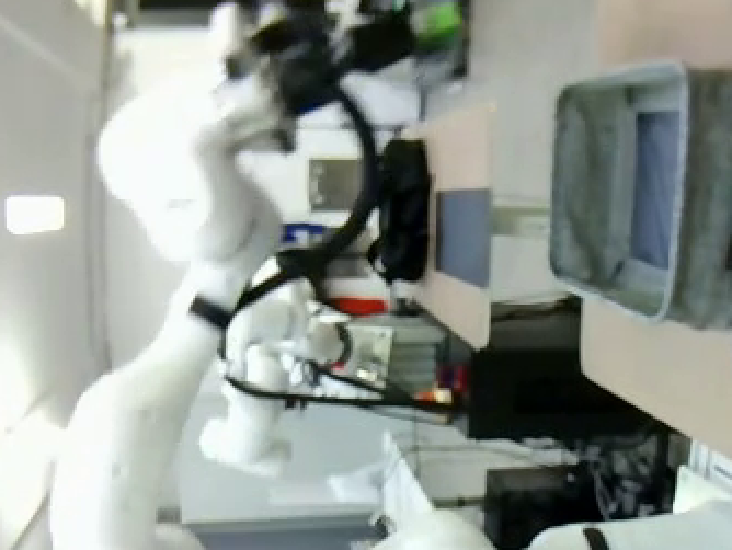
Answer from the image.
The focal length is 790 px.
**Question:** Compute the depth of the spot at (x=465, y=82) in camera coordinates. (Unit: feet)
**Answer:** 16.8

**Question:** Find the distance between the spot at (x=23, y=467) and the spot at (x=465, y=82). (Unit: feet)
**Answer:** 11.5

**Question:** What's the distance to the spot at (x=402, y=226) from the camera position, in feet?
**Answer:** 8.0

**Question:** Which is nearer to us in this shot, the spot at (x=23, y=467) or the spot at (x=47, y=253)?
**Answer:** spot at (x=23, y=467)

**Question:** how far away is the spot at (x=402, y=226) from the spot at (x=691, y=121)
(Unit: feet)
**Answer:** 6.1

